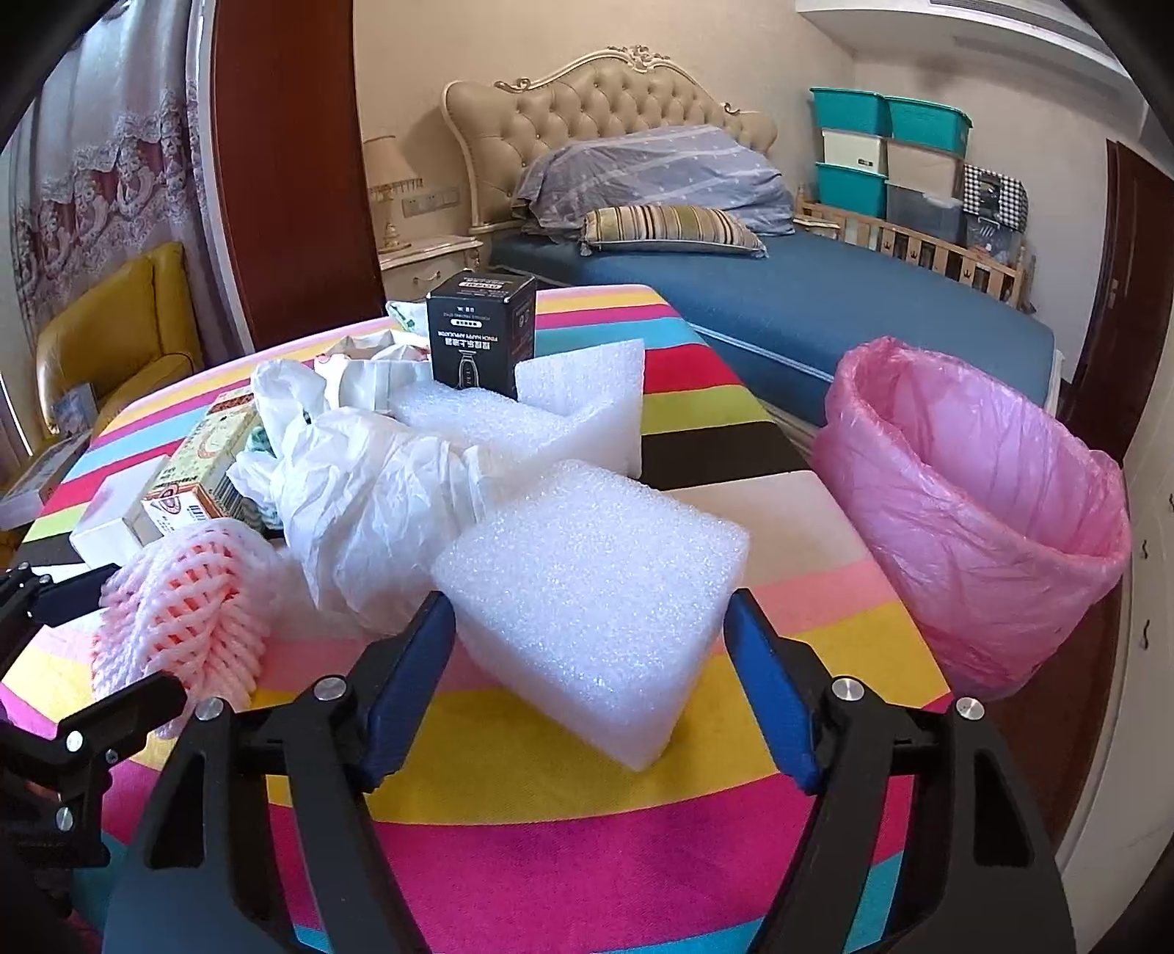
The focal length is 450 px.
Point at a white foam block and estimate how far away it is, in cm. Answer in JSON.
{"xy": [593, 591], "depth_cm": 10.7}
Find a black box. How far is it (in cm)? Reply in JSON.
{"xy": [478, 316], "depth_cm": 18.0}
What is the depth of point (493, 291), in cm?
17.9
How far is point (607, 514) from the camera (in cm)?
12.4
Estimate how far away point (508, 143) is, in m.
1.525
